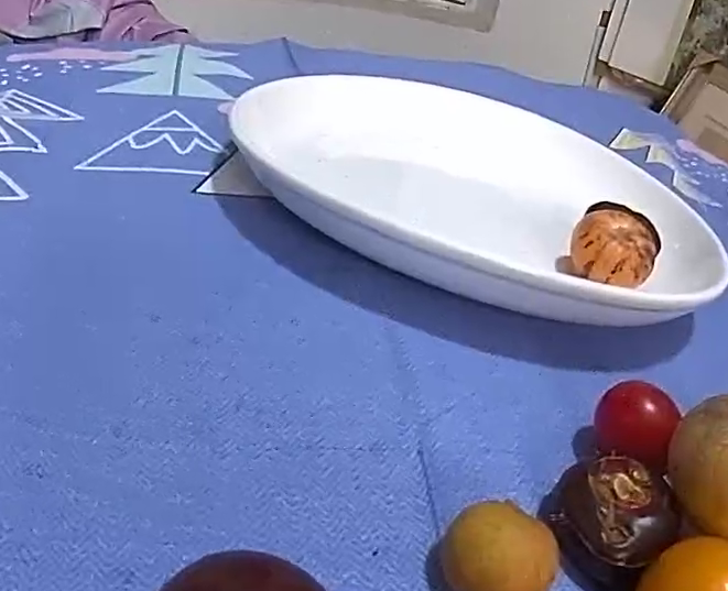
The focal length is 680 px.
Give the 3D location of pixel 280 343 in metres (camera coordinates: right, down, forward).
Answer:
(-0.028, 0.016, 0.224)

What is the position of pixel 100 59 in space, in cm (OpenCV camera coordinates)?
(-18.5, -18.6, 46.4)

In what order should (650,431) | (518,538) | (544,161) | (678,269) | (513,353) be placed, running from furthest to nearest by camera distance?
(544,161), (678,269), (513,353), (650,431), (518,538)

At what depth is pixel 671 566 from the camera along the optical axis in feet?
0.478

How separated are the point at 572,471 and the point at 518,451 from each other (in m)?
0.027

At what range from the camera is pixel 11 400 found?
0.577 feet

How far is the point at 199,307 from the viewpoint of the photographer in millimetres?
232

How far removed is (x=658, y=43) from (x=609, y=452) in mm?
1664

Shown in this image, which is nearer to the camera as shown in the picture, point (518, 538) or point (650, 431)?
point (518, 538)

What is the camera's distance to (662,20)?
4.916 ft

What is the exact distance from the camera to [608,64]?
5.096 ft

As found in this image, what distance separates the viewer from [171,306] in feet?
0.753

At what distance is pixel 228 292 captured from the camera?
244mm

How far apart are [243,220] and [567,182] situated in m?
0.220

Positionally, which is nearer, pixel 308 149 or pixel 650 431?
pixel 650 431

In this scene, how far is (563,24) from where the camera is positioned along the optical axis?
149.7 centimetres

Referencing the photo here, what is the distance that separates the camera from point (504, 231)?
33.2cm

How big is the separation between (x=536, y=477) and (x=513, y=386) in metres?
0.042

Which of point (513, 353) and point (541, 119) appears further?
point (541, 119)

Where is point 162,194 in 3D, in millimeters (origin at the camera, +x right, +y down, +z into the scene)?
(-90, -49, 301)

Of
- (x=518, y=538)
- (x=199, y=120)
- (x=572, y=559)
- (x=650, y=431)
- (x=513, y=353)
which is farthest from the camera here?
(x=199, y=120)

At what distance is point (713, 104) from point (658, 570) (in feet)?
5.269

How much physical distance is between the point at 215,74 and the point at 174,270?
26.5 cm
